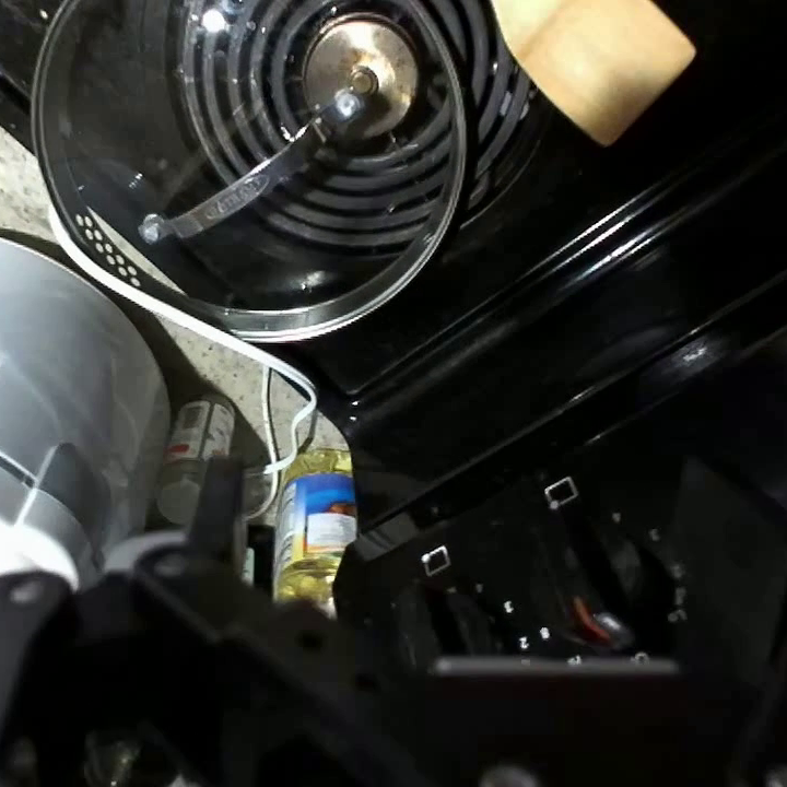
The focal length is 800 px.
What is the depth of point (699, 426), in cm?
36.0
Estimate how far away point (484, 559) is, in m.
0.39
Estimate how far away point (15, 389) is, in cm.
42.4
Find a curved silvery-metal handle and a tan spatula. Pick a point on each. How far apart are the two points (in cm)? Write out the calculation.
Curved silvery-metal handle: pixel (339, 113), depth ≈ 43.3 cm
Tan spatula: pixel (601, 50), depth ≈ 40.4 cm
Offset in the image plane ≈ 13.2 cm
Depth offset = 43.3 - 40.4 = 2.9 cm
Straight-line distance = √(offset in the image plane² + depth offset²) = √(13.2² + 2.9²) = 13.5 cm
